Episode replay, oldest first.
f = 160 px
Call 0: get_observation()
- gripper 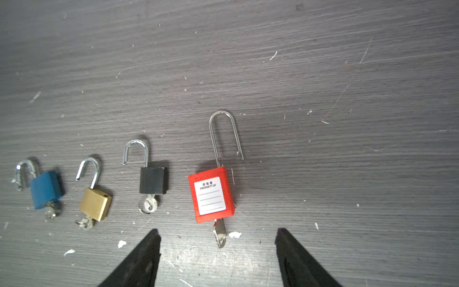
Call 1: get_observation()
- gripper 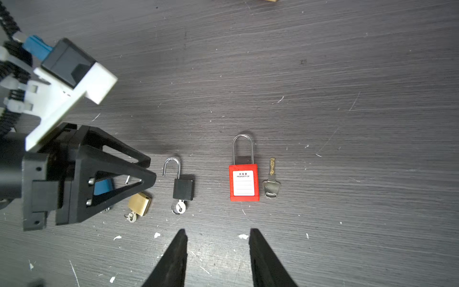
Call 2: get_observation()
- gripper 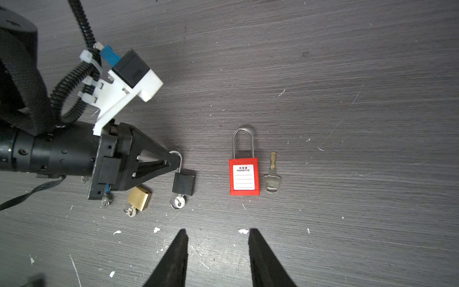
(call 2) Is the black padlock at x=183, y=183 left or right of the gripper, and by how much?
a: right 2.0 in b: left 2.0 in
b
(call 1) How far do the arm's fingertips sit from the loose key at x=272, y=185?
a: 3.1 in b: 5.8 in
b
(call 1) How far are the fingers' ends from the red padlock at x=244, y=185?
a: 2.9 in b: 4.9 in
b
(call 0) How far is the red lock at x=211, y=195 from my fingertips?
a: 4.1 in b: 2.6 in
b
